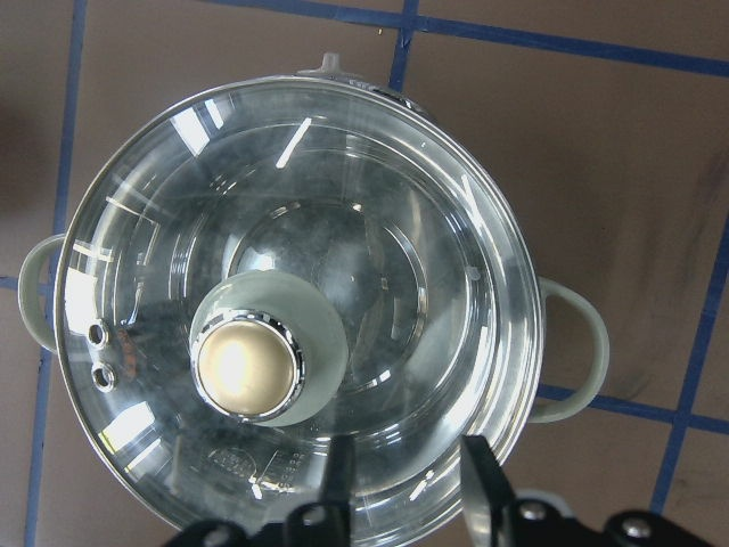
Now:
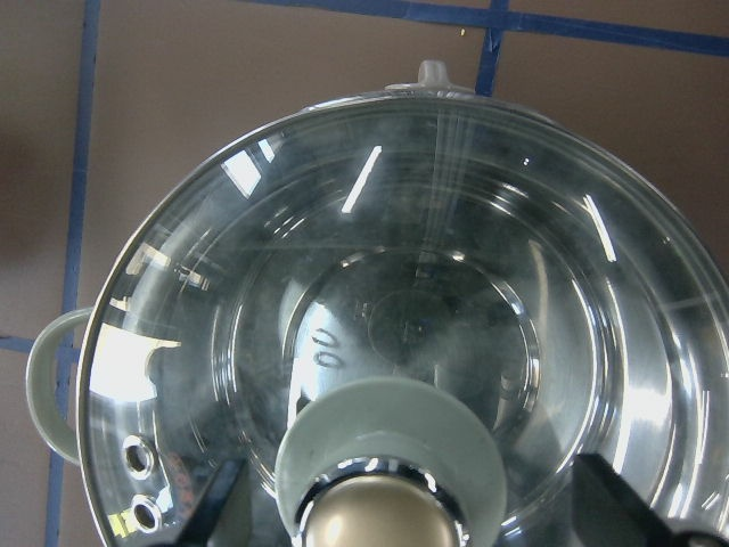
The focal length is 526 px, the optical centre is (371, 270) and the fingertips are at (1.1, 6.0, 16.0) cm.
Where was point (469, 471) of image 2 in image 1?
[321, 334]
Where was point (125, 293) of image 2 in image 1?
[92, 220]
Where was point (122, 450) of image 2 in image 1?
[86, 329]
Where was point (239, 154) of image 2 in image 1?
[185, 111]
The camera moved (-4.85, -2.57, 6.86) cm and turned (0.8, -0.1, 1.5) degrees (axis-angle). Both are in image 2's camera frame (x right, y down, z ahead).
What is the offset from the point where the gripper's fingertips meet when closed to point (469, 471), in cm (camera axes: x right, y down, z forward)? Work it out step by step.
In image 1: (321, 334)
Lens distortion: small
Without the rotation = (321, 334) rotated by (-0.8, 0.1, -1.5) degrees = (324, 343)
Shift in x = 324 - 469 = -145 px
Pixels from centre = 324 - 371 = -47 px
Depth = (focal length * move right - pixels from centre * move ahead) / shift = (526 * (-4.85) - (-47) * 6.86) / (-145) = (-2551.1 - (-322.42)) / (-145) = -2228.68 / (-145) = 15.4 cm
Right of the camera = (x - centre x) * depth / focal length = (469 - 371) * 15.4 / 526 = 2.9 cm
Down from the camera = (y - centre y) * depth / focal length = (471 - 270) * 15.4 / 526 = 5.9 cm
Offset = (right, down, depth) - fingertips = (2.9, 5.9, 15.4) - (1.1, 6.0, 16.0) = (1.8, -0.1, -0.6) cm
Is that point where the fingertips would close? yes
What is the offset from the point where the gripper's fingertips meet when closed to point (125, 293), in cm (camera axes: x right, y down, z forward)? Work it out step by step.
In image 1: (92, 220)
Lens distortion: small
Without the rotation = (92, 220) rotated by (-0.8, 0.1, -1.5) degrees = (92, 235)
Shift in y = 235 - 293 = -58 px
Pixels from centre = 235 - 270 = -35 px
Depth = (focal length * move down - pixels from centre * move ahead) / shift = (526 * (-2.57) - (-35) * 6.86) / (-58) = (-1351.82 - (-240.1)) / (-58) = -1111.72 / (-58) = 19.2 cm
Right of the camera = (x - centre x) * depth / focal length = (125 - 371) * 19.2 / 526 = -9.0 cm
Down from the camera = (y - centre y) * depth / focal length = (293 - 270) * 19.2 / 526 = 0.8 cm
Offset = (right, down, depth) - fingertips = (-9.0, 0.8, 19.2) - (1.1, 6.0, 16.0) = (-10.1, -5.2, 3.2) cm
Is that point where the fingertips would close? no
